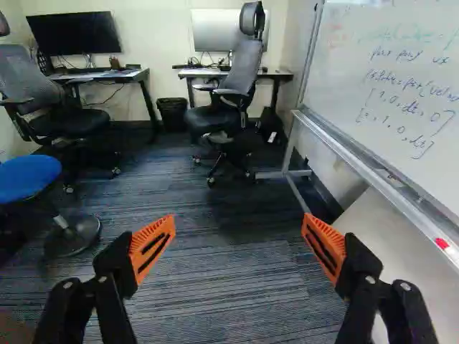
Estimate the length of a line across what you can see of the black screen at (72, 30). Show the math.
Real size ≈ 37.5 cm
Edges: (72, 13), (74, 54)
Size in the image = √((74 - 72)² + (54 - 13)²) = 41 px
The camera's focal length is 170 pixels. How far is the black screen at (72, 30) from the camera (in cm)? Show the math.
Distance from the camera = focal length × real size / size in the image = 170 × 37.5 / 41 = 155.5 cm
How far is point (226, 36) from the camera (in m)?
1.865
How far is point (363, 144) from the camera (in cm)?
69.4
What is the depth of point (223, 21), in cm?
177.8
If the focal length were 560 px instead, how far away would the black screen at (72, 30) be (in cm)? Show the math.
Distance from the camera = focal length × real size / size in the image = 560 × 37.5 / 41 = 512.2 cm
